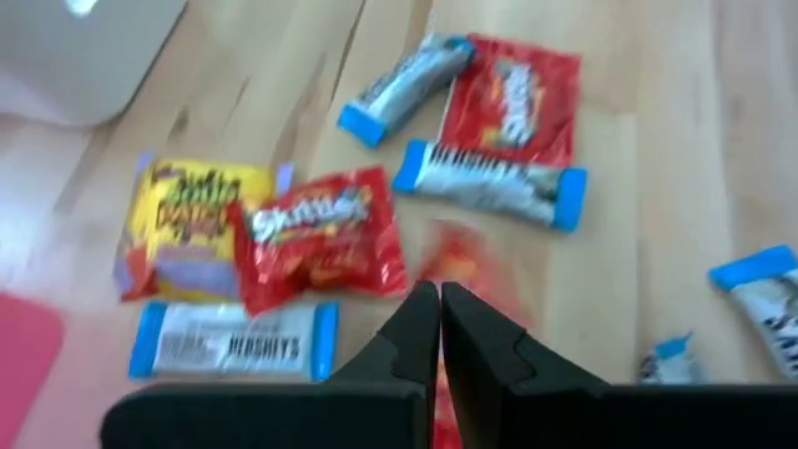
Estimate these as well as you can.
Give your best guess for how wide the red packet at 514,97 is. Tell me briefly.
About 70 millimetres.
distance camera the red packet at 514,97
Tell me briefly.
That's 228 millimetres.
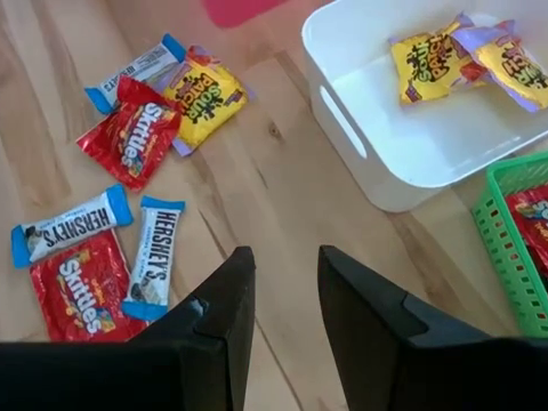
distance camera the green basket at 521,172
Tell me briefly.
That's 228 millimetres.
